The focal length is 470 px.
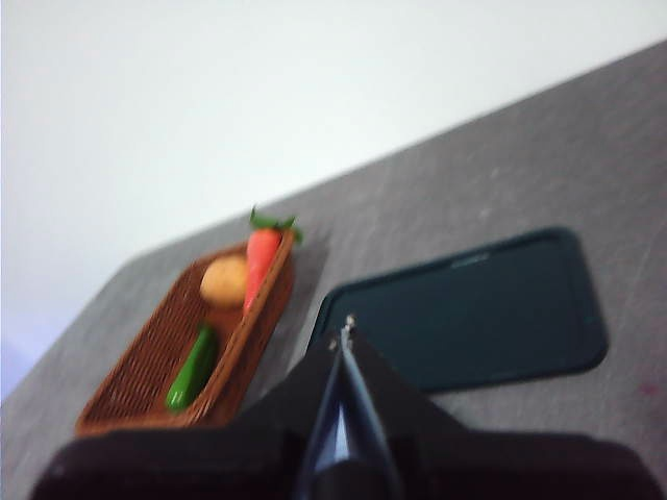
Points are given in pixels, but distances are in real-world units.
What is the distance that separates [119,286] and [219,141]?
1.294 feet

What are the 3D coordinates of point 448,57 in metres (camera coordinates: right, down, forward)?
(0.154, -0.275, 0.679)

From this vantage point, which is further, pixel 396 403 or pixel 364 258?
pixel 364 258

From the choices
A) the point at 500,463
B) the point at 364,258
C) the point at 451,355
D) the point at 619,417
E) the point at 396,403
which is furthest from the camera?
the point at 364,258

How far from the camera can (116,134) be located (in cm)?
87.5

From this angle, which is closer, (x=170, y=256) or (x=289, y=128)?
(x=289, y=128)

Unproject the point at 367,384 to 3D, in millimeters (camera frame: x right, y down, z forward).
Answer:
(5, 27, 95)

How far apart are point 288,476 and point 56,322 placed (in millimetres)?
1460

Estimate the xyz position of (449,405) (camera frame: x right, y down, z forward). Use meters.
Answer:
(0.082, 0.119, 0.357)

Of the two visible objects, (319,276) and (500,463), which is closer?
(500,463)

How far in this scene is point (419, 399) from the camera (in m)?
0.09

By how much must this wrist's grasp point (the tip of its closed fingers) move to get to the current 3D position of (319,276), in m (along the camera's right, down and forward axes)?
(-0.029, 0.010, 0.469)

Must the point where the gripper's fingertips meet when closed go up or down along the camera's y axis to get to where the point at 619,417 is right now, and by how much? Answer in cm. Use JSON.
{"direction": "down", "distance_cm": 7.8}

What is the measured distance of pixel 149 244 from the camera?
1.05 metres

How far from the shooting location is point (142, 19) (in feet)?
2.40

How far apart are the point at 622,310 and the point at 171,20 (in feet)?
2.35

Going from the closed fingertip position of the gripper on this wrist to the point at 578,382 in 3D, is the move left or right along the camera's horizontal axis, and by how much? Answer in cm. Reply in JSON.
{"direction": "right", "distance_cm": 16.0}

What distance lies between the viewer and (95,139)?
2.923 feet

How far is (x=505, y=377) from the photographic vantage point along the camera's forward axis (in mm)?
346

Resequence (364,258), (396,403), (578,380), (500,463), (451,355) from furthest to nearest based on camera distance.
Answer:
(364,258) → (451,355) → (578,380) → (396,403) → (500,463)

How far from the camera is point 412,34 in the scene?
0.67 metres

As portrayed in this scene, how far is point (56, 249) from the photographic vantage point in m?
1.10

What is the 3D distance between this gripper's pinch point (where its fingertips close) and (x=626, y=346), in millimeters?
274

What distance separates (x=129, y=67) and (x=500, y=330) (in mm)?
728

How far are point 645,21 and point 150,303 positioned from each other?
851 millimetres

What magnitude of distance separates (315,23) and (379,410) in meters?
0.70

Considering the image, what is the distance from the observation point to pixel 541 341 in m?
0.36
